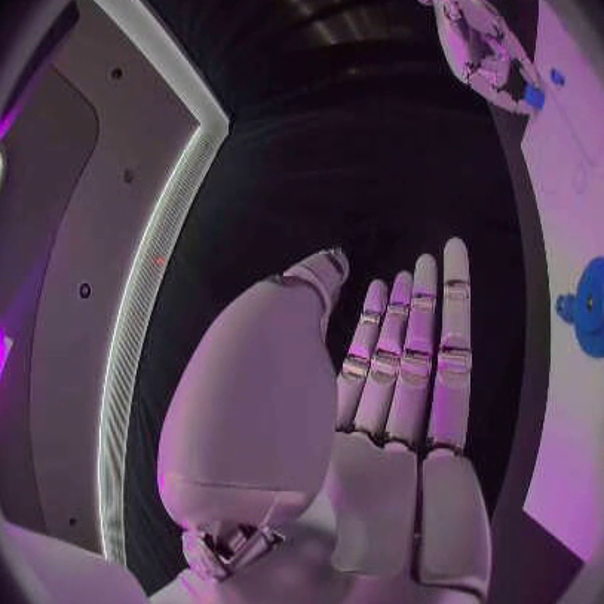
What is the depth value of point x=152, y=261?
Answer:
93.6 centimeters
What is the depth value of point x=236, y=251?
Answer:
78.5 centimeters
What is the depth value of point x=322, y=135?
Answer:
82.1 centimeters
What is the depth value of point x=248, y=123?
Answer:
121.4 centimeters
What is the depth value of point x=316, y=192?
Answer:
71.5 centimeters
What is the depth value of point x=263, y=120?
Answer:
112.8 centimeters
